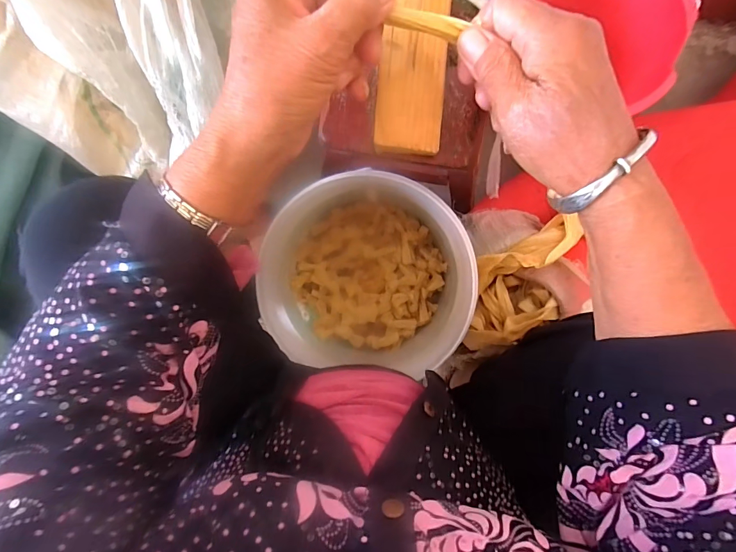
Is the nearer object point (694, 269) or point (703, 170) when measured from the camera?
point (694, 269)

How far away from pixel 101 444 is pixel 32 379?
0.050 meters

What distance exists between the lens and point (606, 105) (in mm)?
183

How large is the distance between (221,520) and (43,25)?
0.444 metres

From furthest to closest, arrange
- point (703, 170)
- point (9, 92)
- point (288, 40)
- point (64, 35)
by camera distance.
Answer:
point (703, 170) → point (9, 92) → point (64, 35) → point (288, 40)

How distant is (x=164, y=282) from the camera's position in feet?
0.669

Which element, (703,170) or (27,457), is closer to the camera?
(27,457)

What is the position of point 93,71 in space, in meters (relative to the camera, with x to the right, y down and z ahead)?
(-0.271, -0.202, 0.379)

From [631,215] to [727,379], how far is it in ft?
0.310

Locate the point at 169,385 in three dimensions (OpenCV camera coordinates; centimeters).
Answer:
(-11.7, 6.5, 22.6)

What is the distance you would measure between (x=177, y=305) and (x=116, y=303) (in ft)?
0.102

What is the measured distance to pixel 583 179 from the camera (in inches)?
7.52

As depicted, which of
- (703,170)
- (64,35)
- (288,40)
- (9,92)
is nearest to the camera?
(288,40)

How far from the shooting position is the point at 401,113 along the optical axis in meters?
0.260

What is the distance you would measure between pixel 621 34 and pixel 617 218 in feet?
1.618

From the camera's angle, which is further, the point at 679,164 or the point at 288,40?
the point at 679,164

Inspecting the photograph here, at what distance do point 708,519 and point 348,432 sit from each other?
0.688ft

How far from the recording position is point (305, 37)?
0.182 meters

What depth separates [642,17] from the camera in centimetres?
49.5

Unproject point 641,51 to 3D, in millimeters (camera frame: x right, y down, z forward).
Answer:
(367, -301, 513)

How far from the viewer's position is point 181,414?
0.772 feet

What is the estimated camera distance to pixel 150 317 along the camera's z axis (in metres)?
0.213

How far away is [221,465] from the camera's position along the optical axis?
298 mm
